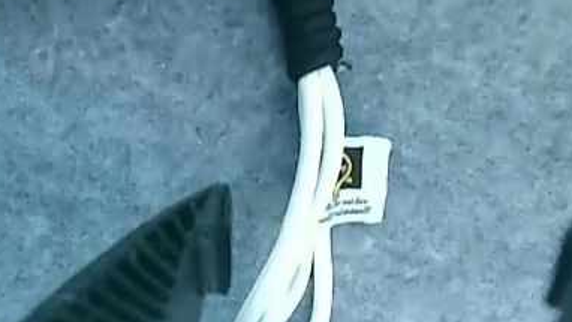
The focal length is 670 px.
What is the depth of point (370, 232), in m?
0.21
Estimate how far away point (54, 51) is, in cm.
20.1
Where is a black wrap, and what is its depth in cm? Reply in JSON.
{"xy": [309, 20], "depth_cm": 19.3}
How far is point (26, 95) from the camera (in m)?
0.20
